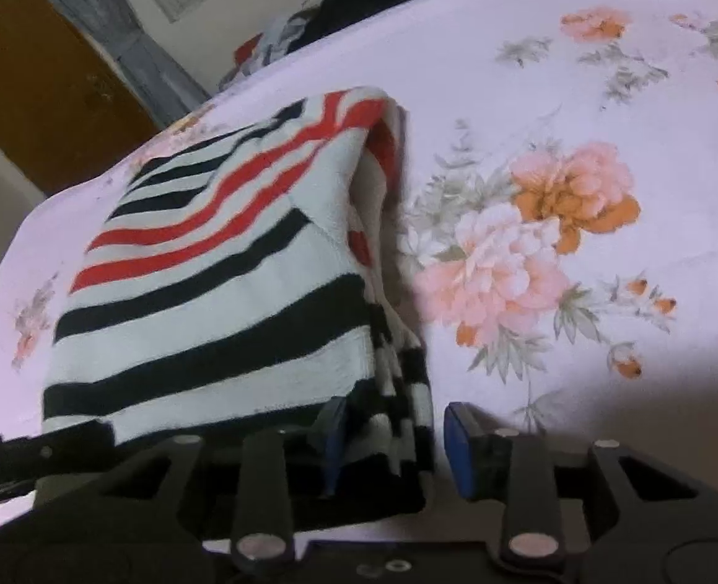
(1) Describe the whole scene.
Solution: A folded knit garment with white, black and red stripes lies on a pale pink sheet printed with pink and orange flowers. The dark jaws of a gripper reach in from the bottom edge. In the background there is a brown door-like panel, a greyish hanging cloth and some more fabric.
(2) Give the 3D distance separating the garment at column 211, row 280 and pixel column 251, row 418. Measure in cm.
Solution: 7.1 cm
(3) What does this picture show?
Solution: It shows a gripper in front of a folded striped garment on a flower-patterned sheet.
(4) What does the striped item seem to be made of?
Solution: It seems to be made of soft knitted fabric.
